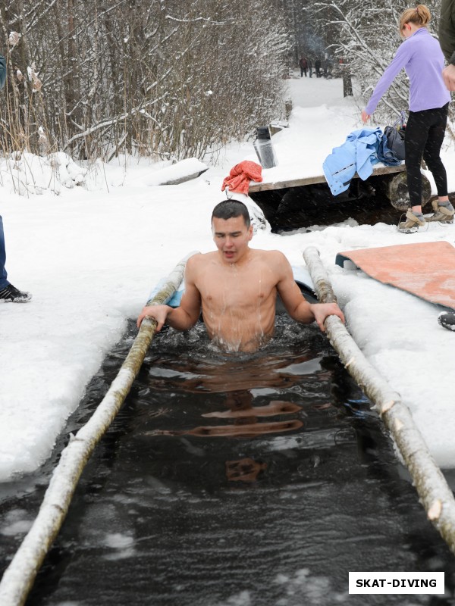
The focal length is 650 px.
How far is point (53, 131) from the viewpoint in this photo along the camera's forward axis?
35.5 ft

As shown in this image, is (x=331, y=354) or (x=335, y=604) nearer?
(x=335, y=604)

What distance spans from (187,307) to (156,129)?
25.3ft

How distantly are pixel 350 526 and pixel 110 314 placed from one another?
109 inches

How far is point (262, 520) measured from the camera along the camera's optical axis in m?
2.17

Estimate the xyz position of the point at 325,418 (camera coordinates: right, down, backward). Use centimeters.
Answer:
(45, 53, -296)

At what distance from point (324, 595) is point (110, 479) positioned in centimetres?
101

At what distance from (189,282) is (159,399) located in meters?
1.03

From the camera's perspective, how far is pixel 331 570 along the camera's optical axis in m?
1.92

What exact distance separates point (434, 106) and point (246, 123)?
14.9 metres

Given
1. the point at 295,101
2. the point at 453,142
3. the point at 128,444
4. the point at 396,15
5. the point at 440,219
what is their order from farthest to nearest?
the point at 295,101
the point at 396,15
the point at 453,142
the point at 440,219
the point at 128,444

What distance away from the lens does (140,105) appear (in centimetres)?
1105

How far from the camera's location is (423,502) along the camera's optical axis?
6.45 ft

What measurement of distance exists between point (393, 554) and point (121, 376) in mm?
1559

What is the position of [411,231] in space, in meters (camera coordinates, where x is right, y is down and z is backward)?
(1.94, -0.75, -6.81)

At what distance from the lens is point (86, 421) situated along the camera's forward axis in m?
3.10

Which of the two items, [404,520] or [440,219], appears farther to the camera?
[440,219]

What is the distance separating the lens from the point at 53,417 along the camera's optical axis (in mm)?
2922

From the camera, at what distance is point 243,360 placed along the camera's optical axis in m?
3.83

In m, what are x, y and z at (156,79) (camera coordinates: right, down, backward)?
(-1.31, -4.12, -11.95)

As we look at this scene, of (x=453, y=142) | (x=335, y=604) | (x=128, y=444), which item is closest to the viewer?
(x=335, y=604)

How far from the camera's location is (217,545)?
2059 millimetres

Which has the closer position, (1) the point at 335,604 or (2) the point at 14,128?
(1) the point at 335,604
